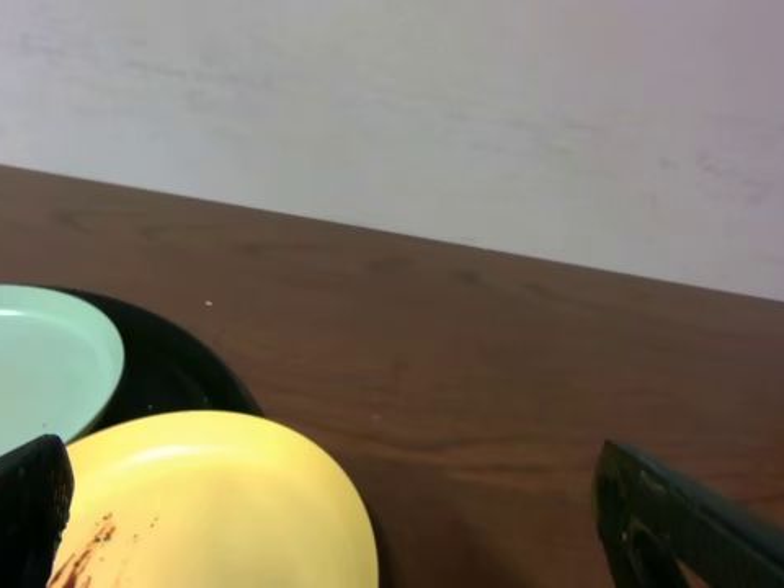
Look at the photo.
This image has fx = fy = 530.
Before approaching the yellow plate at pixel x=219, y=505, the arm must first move 0.05 m to the left and 0.13 m down.
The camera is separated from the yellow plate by 0.26 m.
